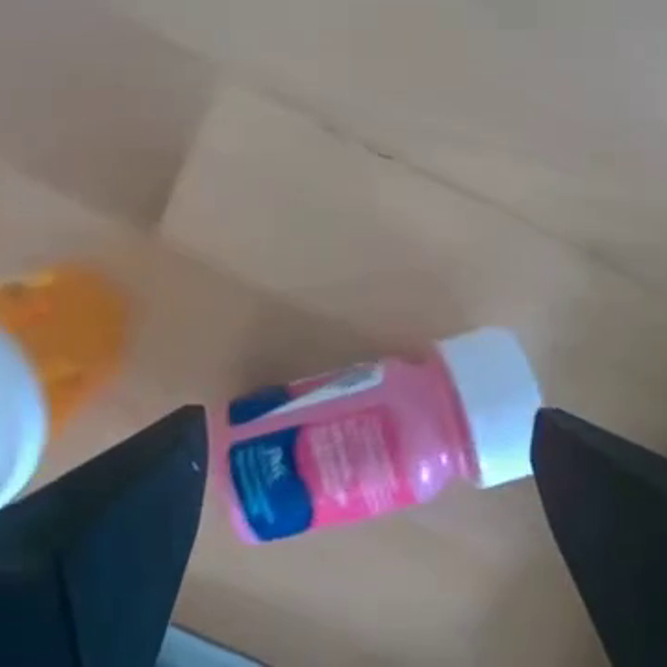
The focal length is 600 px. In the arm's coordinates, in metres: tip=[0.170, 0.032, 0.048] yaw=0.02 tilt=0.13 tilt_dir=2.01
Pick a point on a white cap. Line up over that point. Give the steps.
White cap: pixel (491, 404)
Where the gripper would land: (371, 388)
Error right in the picture ≈ 0.026 m
Error up in the picture ≈ -0.002 m
Picture right, in the arm's axes = (cos(yaw), sin(yaw)) = (cos(0.02), sin(0.02)) = (1.000, 0.020)
Picture up, in the arm's axes = (-sin(yaw), cos(yaw)) = (-0.020, 1.000)
Move = error right × picture right + error up × picture up = 0.026 × (1.000, 0.020) + (-0.002) × (-0.020, 1.000) = (0.026, -0.001) m
Goal = tip + move = (0.170, 0.032) + (0.026, -0.001) = (0.196, 0.031) m
Distance to move = √(0.026² + (-0.001)²) = 0.026 m
Already lined up (within 0.02 m)? 0.026 ≥ 0.02, so no
